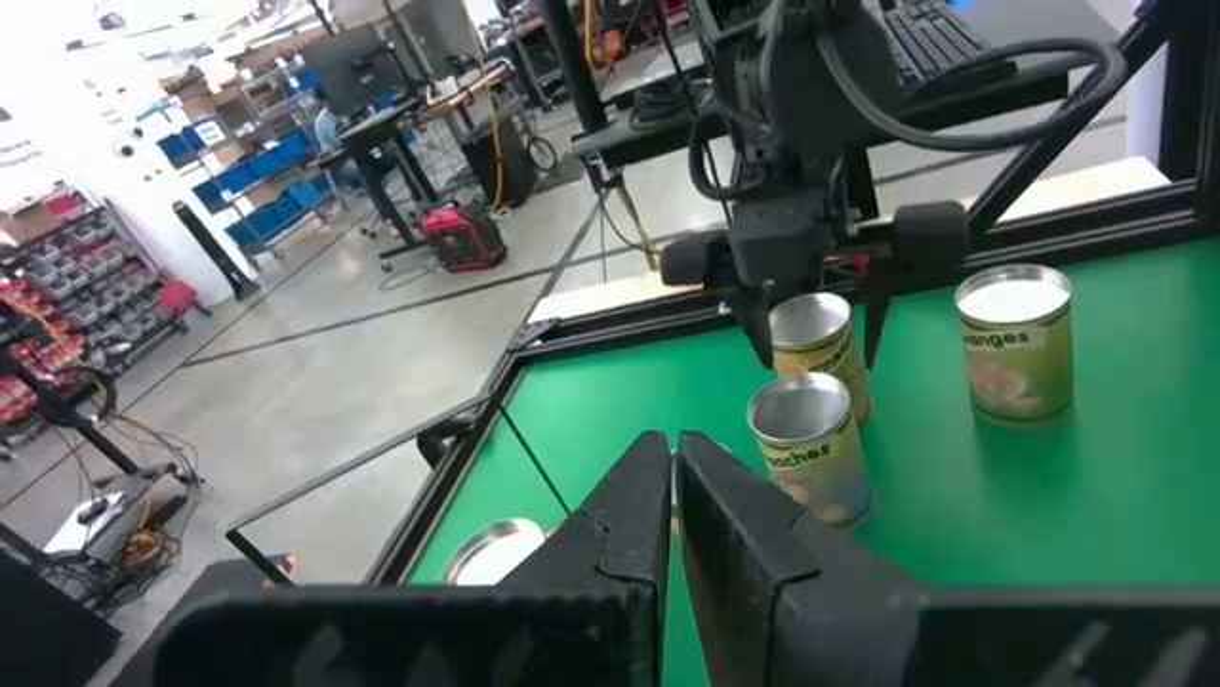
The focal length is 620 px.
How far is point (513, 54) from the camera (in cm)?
474.4
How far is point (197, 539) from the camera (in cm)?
250.5
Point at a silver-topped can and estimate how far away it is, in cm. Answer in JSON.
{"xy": [811, 317], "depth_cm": 47.7}
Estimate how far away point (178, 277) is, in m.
4.969
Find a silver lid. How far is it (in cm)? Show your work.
Location: (797, 409)
Edge pixels: (748, 422), (849, 394)
Size in pixels = sqrt((849 - 748)^2 + (422 - 394)^2) = 105 px
Physical size: about 6.8 cm
Depth = focal length * physical size / size in pixels = 620 * 6.8 / 105 = 40.2 cm
